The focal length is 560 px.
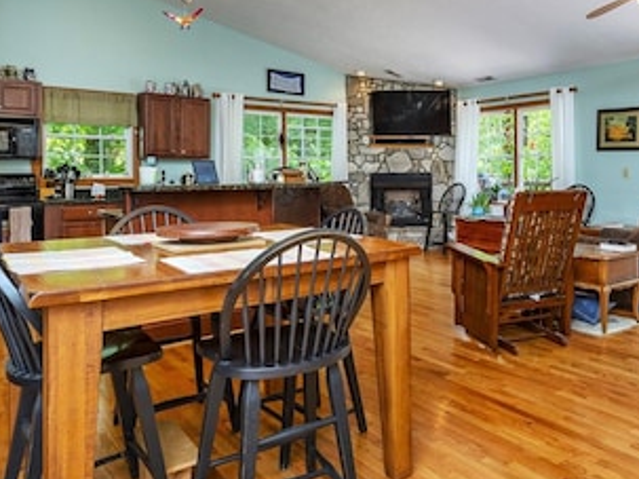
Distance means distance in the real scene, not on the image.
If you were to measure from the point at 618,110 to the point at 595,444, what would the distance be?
457cm

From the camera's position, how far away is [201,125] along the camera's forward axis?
6626mm

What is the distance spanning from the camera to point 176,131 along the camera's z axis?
6.48 meters

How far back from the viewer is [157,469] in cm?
193

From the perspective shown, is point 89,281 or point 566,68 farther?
point 566,68

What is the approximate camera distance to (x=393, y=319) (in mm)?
2039

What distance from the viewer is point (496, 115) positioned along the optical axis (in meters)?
7.29

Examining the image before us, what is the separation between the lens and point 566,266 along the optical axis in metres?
3.48

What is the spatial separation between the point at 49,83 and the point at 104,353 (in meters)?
4.92

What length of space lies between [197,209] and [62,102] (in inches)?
108

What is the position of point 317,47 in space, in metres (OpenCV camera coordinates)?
(0.01, -2.37, 6.85)

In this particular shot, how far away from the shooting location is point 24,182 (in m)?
5.87

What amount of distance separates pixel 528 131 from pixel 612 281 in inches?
151

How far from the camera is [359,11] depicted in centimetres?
548

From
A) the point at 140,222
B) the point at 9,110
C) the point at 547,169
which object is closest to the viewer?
the point at 140,222

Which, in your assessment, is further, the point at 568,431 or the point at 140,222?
the point at 140,222

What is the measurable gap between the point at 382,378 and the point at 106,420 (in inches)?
58.1

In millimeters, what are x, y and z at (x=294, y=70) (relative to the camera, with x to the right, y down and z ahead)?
(-278, -2197, 7294)

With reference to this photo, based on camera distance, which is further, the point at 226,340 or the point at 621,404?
the point at 621,404

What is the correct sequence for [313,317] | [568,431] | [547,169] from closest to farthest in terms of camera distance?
[313,317] < [568,431] < [547,169]

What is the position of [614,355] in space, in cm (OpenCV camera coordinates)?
(179, 70, 323)

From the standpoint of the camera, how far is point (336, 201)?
20.5 feet

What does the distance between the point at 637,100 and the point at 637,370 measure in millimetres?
3672
